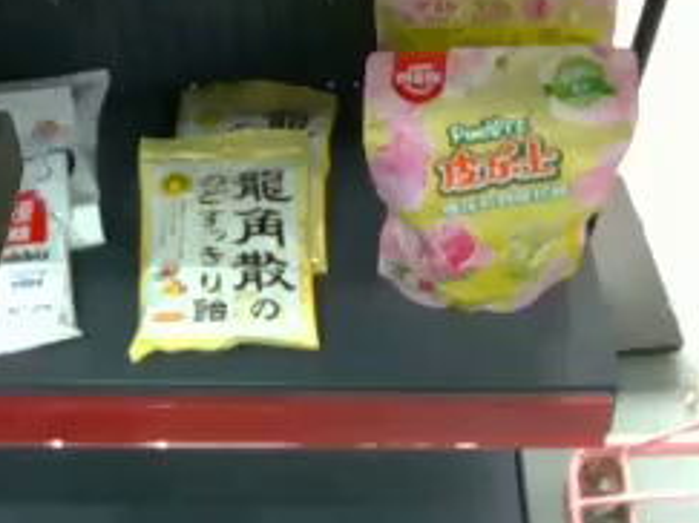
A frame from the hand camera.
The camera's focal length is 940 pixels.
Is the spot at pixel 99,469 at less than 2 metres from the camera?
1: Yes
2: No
1: Yes
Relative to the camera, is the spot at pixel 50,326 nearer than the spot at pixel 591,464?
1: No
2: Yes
2: Yes
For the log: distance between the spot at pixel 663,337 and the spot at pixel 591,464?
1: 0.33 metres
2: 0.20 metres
1: 0.33 metres
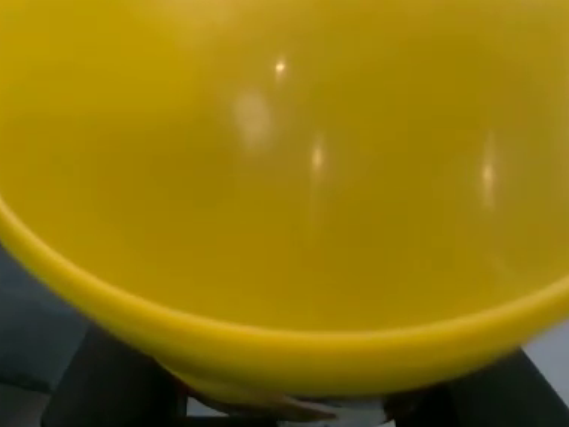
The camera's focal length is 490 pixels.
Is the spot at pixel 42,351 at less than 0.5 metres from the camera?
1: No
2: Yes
1: No
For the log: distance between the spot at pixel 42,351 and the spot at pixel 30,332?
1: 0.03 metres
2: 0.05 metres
2: 0.05 metres
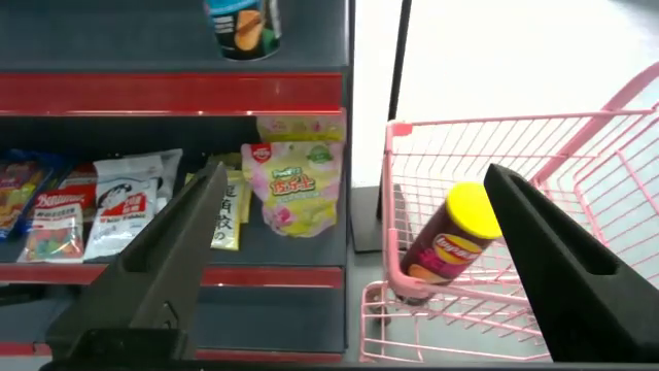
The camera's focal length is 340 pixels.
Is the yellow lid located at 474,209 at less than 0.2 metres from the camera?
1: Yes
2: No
2: No
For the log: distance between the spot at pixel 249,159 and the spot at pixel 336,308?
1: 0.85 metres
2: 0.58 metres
2: 0.58 metres
